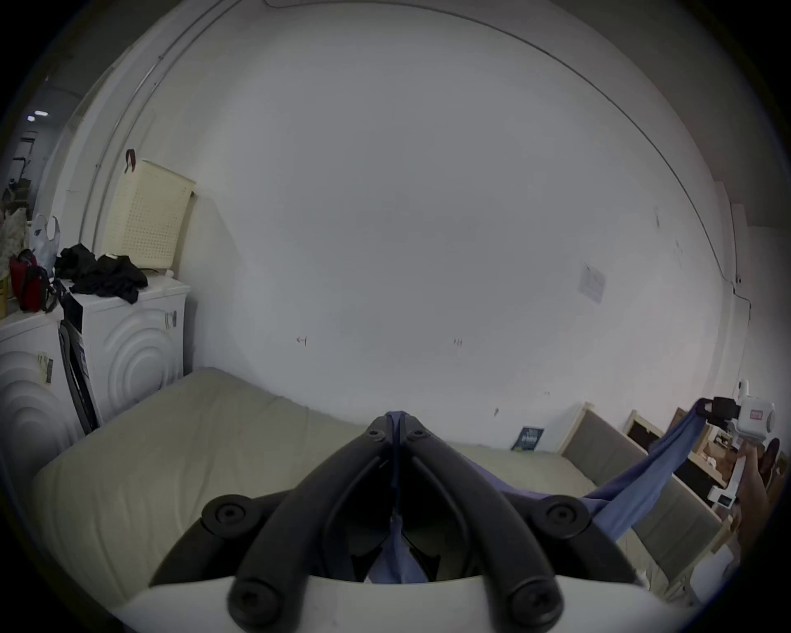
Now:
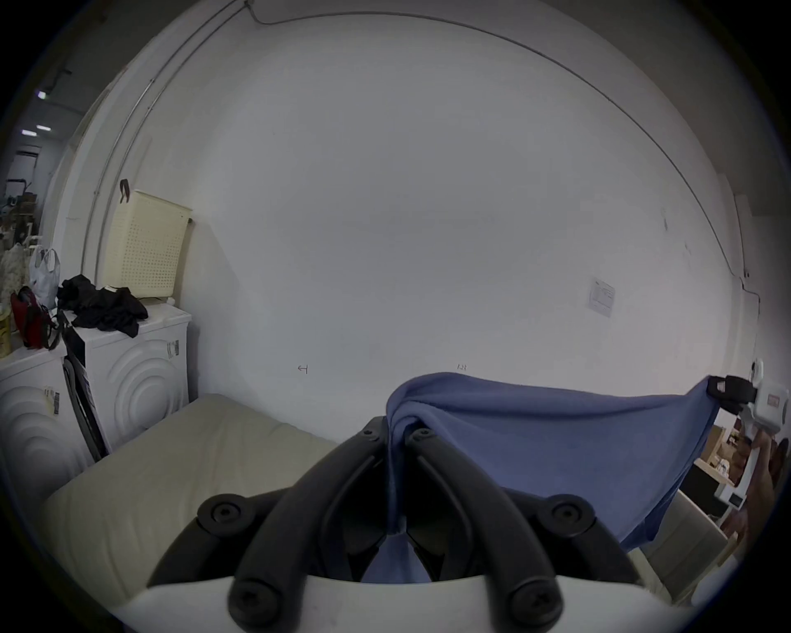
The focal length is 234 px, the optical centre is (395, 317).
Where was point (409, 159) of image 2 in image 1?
[414, 142]
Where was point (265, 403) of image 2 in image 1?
[261, 378]
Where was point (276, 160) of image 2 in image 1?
[284, 138]
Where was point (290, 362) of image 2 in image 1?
[289, 335]
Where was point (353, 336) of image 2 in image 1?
[353, 308]
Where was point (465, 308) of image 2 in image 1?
[463, 285]
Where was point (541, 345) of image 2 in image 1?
[534, 325]
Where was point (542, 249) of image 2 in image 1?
[537, 234]
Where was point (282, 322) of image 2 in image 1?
[282, 294]
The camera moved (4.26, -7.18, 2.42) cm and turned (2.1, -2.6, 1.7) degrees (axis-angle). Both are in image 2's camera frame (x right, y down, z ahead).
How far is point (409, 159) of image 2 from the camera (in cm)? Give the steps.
Match in image 1: (414, 142)
Lens distortion: too large to triangulate
Depth ≈ 85.1 cm
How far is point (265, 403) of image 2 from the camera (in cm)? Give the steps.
Match in image 1: (261, 378)
Lens distortion: too large to triangulate
Depth ≈ 97.1 cm
